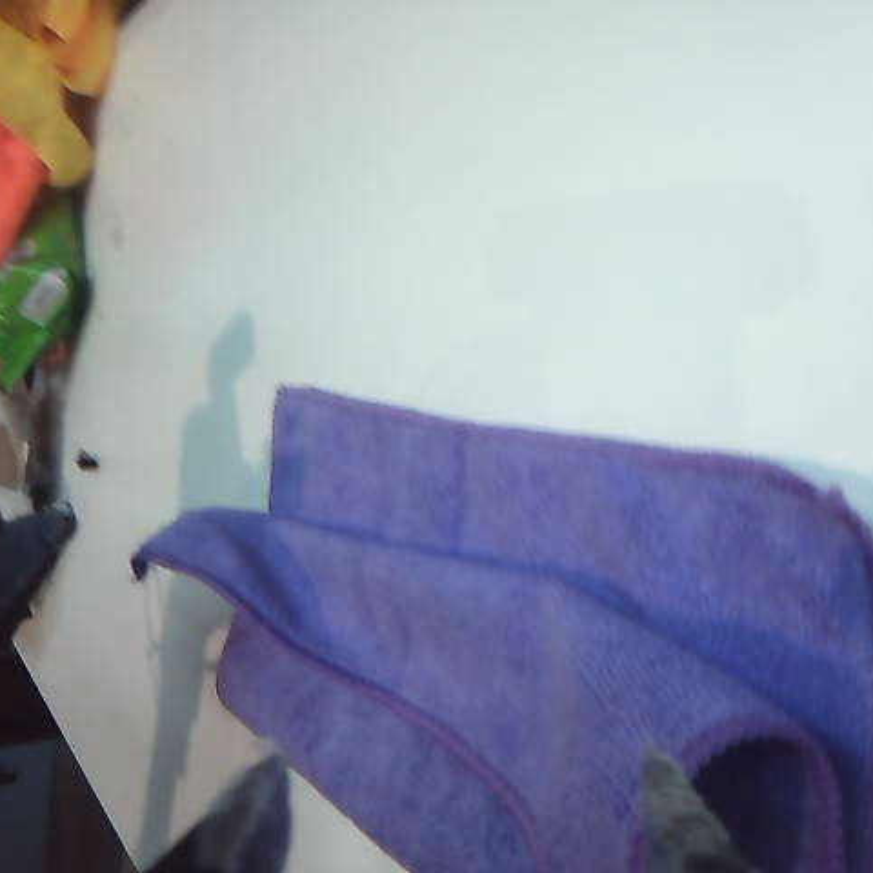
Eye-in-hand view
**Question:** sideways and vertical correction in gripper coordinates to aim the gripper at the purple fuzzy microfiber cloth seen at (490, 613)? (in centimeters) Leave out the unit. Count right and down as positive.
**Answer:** -1.0, 8.7

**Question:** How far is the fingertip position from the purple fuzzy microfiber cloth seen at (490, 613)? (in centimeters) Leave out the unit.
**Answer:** 14.4

